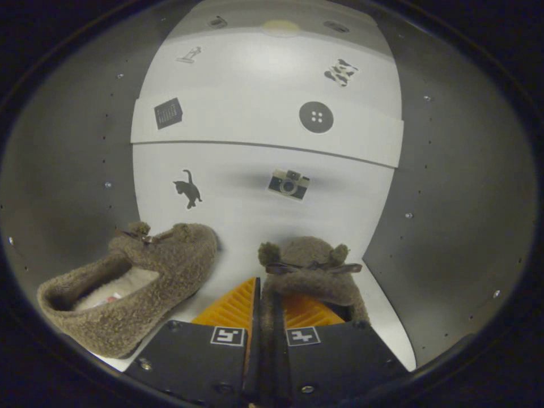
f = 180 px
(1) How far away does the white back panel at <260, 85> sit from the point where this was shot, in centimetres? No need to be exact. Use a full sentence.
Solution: The white back panel at <260, 85> lies at roughly 17 cm from the camera.
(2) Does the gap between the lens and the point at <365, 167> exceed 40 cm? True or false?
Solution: false
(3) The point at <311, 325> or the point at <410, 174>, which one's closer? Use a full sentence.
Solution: From the camera's viewpoint, the closer of the point at <410, 174> and the point at <311, 325> is the point at <311, 325>.
